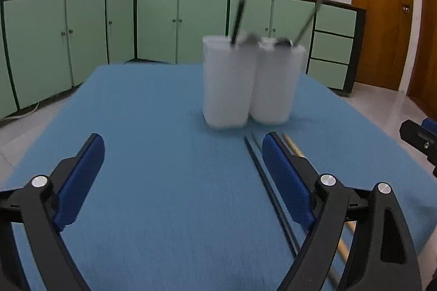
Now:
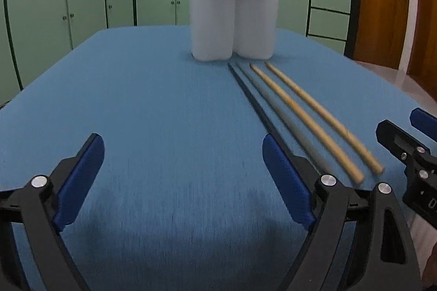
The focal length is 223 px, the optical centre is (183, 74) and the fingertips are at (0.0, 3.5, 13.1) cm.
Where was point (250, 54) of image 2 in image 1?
[266, 118]
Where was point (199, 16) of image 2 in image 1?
[215, 79]
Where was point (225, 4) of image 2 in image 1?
[245, 69]
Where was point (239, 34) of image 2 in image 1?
[256, 99]
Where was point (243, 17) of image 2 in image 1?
[263, 83]
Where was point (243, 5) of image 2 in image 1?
[263, 69]
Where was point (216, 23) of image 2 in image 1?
[234, 91]
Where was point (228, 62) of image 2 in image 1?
[244, 134]
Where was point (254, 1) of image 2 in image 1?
[275, 66]
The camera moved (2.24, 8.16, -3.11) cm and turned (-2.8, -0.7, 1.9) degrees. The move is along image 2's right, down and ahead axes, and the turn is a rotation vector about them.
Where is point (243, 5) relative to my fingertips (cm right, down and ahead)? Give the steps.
Match in image 1: (263, 69)
Lens distortion: too large to triangulate
Depth by eye ≈ 32.3 cm
Right of the camera ≈ 9.1 cm
Down from the camera ≈ -10.6 cm
From the fingertips = (right, down, depth) - fingertips = (9.1, -10.6, 32.3) - (0.0, 3.5, 13.1) = (9.1, -14.1, 19.2) cm
Would closing now pinch that exact spot? no
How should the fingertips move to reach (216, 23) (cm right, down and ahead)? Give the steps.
Match in image 1: (234, 91)
Lens distortion: small
With the camera's turn undone = (234, 91) rotated by (2.8, 0.7, -1.9) degrees = (237, 78)
Disparity in y = 78 - 23 = 55 px
Pixels from centre = 78 - 74 = 4 px
Depth = (focal length · move down - pixels from centre · move ahead) / disparity = (223 · 8.16 - 4 · (-3.11)) / 55 = (1819.68 - (-12.44)) / 55 = 1832.12 / 55 = 33.3 cm
Right of the camera ≈ 5.0 cm
Down from the camera ≈ -7.8 cm
From the fingertips = (right, down, depth) - fingertips = (5.0, -7.8, 33.3) - (0.0, 3.5, 13.1) = (5.0, -11.3, 20.2) cm
Would closing now pinch that exact spot? no
